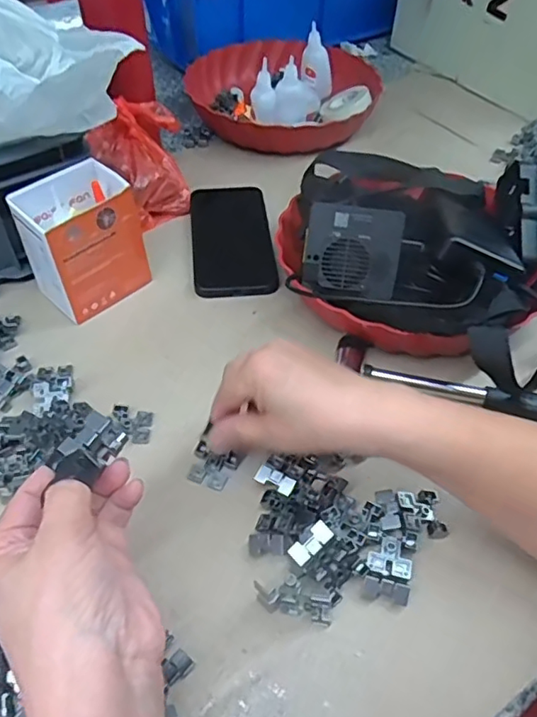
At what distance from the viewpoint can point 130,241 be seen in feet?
1.621

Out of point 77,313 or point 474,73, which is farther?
point 474,73

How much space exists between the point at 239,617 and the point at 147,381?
203 millimetres

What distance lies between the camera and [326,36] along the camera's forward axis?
3.074 ft

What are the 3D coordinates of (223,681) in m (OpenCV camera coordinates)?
(-0.025, 0.183, 0.308)

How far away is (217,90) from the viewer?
79.0 centimetres

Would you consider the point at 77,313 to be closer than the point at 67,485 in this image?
No

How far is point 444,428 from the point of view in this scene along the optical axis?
1.039ft

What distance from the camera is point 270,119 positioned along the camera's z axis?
686 mm

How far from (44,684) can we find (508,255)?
427 mm

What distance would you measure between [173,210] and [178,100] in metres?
0.283

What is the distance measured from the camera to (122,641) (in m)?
0.217

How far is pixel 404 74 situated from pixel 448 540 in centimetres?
75.4

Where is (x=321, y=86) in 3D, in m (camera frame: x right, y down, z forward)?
(0.073, -0.373, 0.790)

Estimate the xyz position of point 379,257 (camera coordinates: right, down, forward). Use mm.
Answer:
(91, -82, 465)

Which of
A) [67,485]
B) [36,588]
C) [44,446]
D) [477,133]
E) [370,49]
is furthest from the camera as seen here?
[370,49]

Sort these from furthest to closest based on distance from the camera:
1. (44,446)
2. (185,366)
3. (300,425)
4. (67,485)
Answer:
(185,366) → (44,446) → (300,425) → (67,485)

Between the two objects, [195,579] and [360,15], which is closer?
[195,579]

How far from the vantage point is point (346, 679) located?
31.2cm

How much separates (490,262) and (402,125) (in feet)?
1.256

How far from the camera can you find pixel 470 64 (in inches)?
32.00

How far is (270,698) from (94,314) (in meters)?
0.341

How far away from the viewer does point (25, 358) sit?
18.33 inches
